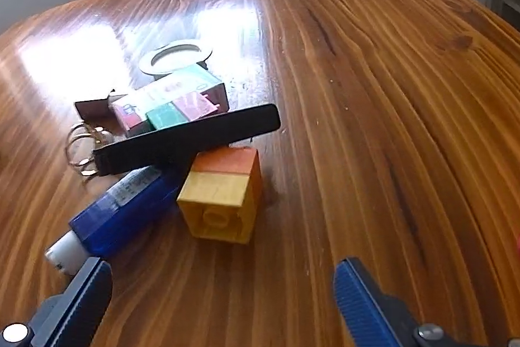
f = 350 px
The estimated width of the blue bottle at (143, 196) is 3cm.
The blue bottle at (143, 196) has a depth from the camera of 18cm.
